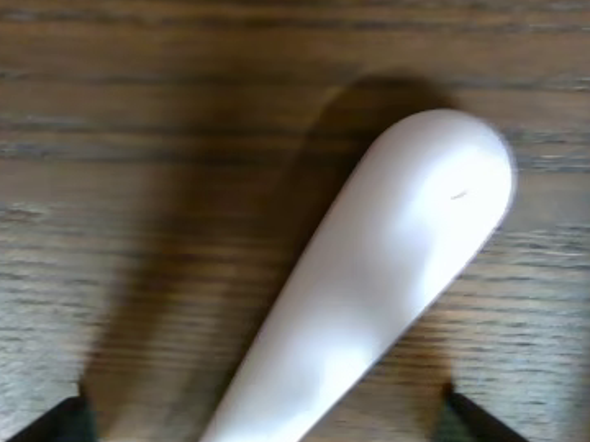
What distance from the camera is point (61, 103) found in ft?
0.250

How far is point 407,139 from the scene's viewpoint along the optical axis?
0.072 meters

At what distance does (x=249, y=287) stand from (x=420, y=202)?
31 millimetres

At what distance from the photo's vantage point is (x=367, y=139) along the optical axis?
3.10 inches

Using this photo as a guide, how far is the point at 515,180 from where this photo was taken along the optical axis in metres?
0.081

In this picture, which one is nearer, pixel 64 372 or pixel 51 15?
pixel 51 15

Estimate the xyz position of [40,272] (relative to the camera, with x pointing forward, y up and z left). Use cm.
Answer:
(8.5, -0.9, 4.2)

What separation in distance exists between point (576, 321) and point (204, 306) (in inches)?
2.44

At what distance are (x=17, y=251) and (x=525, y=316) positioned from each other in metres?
0.084

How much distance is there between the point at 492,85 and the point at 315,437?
6.8 cm

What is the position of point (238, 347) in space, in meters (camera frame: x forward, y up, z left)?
(0.091, -0.022, 0.010)

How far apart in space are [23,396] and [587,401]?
0.334 feet

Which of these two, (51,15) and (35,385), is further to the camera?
(35,385)

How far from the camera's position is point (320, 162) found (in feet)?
0.262

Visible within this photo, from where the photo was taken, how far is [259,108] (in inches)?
3.02

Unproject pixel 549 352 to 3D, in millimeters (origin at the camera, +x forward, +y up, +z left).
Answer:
(92, -23, -44)

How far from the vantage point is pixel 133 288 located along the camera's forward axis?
0.284ft

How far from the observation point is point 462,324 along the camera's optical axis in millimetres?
90

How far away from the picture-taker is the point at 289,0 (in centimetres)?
7.2
